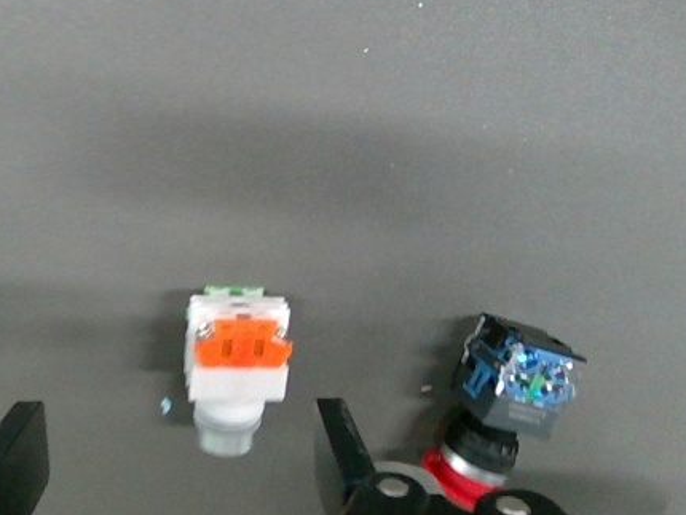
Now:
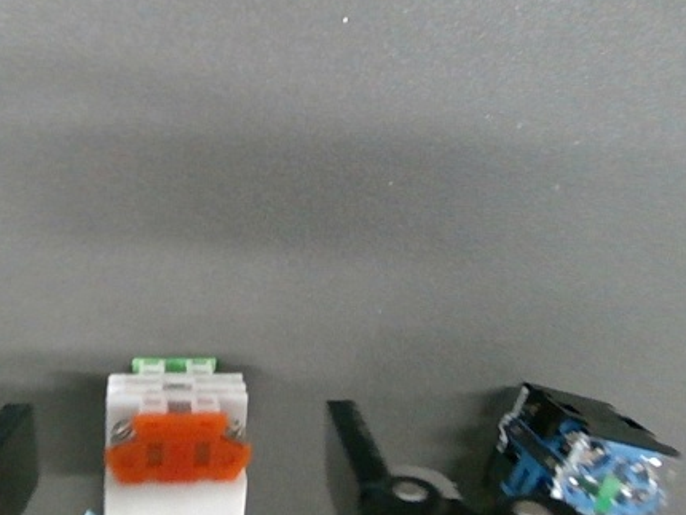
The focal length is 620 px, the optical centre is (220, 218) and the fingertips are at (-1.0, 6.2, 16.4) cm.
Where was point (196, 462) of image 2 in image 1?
[254, 354]
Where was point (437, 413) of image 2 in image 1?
[420, 333]
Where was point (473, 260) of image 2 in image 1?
[448, 222]
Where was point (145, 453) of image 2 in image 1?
[220, 346]
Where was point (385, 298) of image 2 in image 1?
[384, 248]
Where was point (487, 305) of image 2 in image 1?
[458, 255]
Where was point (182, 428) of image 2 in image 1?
[246, 329]
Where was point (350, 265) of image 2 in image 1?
[360, 223]
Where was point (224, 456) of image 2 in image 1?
[273, 351]
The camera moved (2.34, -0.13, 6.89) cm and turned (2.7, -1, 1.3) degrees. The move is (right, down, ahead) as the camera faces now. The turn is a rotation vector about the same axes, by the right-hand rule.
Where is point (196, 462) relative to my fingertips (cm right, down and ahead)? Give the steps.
In image 1: (254, 354)
Lens distortion: small
Without the rotation = (254, 354) rotated by (-2.7, 1, -1.3) degrees = (269, 384)
Parallax in y = 384 - 462 = -78 px
Pixels from centre = 384 - 218 = 166 px
Depth = (focal length × move down - pixels from centre × move ahead) / parallax = (620 × (-0.13) - 166 × 6.89) / (-78) = (-80.6 - 1143.74) / (-78) = -1224.34 / (-78) = 15.7 cm
Right of the camera = (x - centre x) × depth / focal length = (196 - 220) × 15.7 / 620 = -0.6 cm
Down from the camera = (y - centre y) × depth / focal length = (462 - 218) × 15.7 / 620 = 6.2 cm
From the fingertips = (right, down, depth) - fingertips = (-0.6, 6.2, 15.7) - (-1.0, 6.2, 16.4) = (0.4, 0.0, -0.7) cm
Between the fingers? yes
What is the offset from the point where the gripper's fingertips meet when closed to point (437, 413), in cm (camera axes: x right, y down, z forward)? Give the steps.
In image 1: (420, 333)
Lens distortion: small
Without the rotation = (420, 333) rotated by (-2.7, 1, -1.3) degrees = (437, 359)
Parallax in y = 359 - 413 = -54 px
Pixels from centre = 359 - 218 = 141 px
Depth = (focal length × move down - pixels from centre × move ahead) / parallax = (620 × (-0.13) - 141 × 6.89) / (-54) = (-80.6 - 971.49) / (-54) = -1052.09 / (-54) = 19.5 cm
Right of the camera = (x - centre x) × depth / focal length = (437 - 220) × 19.5 / 620 = 6.8 cm
Down from the camera = (y - centre y) × depth / focal length = (413 - 218) × 19.5 / 620 = 6.1 cm
From the fingertips = (right, down, depth) - fingertips = (6.8, 6.1, 19.5) - (-1.0, 6.2, 16.4) = (7.8, -0.1, 3.1) cm
Between the fingers? no
